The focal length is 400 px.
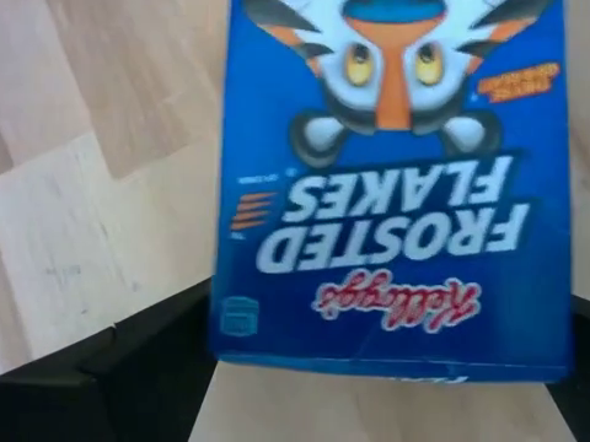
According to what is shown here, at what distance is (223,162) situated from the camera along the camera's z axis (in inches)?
3.40

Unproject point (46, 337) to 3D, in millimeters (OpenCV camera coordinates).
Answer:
(-79, 37, 135)

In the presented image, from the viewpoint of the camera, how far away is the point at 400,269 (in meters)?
0.077

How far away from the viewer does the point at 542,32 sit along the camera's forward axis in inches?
3.08

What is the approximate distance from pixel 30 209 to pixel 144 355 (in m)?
0.099

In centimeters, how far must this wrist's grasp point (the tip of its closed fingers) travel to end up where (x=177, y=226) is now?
6.7

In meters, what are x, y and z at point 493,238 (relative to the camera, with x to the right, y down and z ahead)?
(0.039, 0.004, 0.075)

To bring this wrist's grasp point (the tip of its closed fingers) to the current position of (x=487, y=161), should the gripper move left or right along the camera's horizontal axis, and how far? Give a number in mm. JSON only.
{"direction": "right", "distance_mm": 17}

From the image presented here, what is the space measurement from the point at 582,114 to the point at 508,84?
0.188ft

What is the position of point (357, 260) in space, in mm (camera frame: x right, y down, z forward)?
(13, 8, 79)

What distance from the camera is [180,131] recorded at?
0.452ft

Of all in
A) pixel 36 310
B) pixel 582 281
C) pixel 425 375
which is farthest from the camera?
pixel 36 310

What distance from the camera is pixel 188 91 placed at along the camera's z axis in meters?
0.139

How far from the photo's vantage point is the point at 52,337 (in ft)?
0.442

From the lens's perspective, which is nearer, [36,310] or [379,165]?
[379,165]

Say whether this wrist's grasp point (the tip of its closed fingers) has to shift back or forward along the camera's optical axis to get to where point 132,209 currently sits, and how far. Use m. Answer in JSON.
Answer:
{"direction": "forward", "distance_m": 0.029}

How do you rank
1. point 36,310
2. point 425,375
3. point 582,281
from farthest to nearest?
point 36,310, point 582,281, point 425,375

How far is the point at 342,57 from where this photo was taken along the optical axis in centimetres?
8.5

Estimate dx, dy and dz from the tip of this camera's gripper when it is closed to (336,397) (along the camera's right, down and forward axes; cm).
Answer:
(-1.0, 3.2, 0.8)

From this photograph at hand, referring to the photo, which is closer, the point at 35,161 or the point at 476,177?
the point at 476,177

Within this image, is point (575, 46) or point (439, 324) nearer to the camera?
point (439, 324)

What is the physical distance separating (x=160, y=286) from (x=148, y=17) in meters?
0.095

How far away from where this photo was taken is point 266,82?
0.087 meters

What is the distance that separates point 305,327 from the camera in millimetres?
79

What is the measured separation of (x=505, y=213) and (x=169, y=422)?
78 mm

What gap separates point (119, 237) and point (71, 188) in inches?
0.98

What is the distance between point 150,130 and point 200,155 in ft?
0.066
